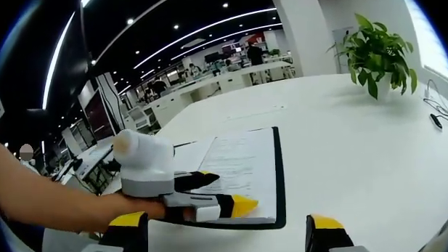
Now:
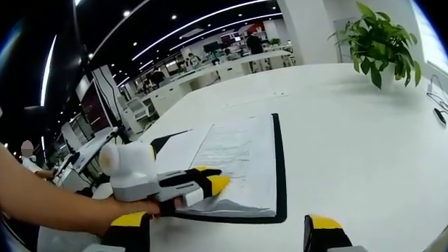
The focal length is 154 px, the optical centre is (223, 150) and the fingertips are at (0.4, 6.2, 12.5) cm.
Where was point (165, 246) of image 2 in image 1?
[168, 249]
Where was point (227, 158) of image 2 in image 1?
[230, 169]
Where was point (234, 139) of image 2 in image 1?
[237, 151]
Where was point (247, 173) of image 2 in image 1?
[250, 183]
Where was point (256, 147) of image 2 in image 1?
[257, 159]
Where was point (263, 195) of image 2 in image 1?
[264, 204]
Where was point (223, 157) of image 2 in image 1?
[226, 167]
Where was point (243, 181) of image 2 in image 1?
[247, 190]
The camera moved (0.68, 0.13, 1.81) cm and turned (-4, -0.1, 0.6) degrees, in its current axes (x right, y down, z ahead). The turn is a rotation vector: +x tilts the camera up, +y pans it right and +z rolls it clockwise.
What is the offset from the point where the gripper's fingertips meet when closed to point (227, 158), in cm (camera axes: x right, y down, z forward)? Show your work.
Match in image 1: (230, 169)
Lens distortion: small
With the camera's turn undone = (230, 169) rotated by (4, 0.1, -0.6) degrees = (230, 158)
Disparity in x = 230 - 227 = 3 px, too small to triangulate
Depth ~ 31.5 cm
Right of the camera = (x - centre x) * depth / focal length = (227 - 223) * 31.5 / 154 = 0.8 cm
Down from the camera = (y - centre y) * depth / focal length = (158 - 150) * 31.5 / 154 = 1.6 cm
Offset = (right, down, depth) - fingertips = (0.8, 1.6, 31.5) - (0.4, 6.2, 12.5) = (0.4, -4.6, 19.0) cm
Between the fingers? no
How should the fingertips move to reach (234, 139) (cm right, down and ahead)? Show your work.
Match in image 1: (237, 151)
Lens distortion: small
With the camera's turn undone = (237, 151) rotated by (4, 0.1, -0.6) degrees = (237, 140)
Disparity in x = 237 - 234 = 3 px, too small to triangulate
Depth ~ 36.4 cm
Right of the camera = (x - centre x) * depth / focal length = (234 - 223) * 36.4 / 154 = 2.6 cm
Down from the camera = (y - centre y) * depth / focal length = (139 - 150) * 36.4 / 154 = -2.6 cm
Offset = (right, down, depth) - fingertips = (2.6, -2.6, 36.4) - (0.4, 6.2, 12.5) = (2.2, -8.8, 23.9) cm
Between the fingers? no
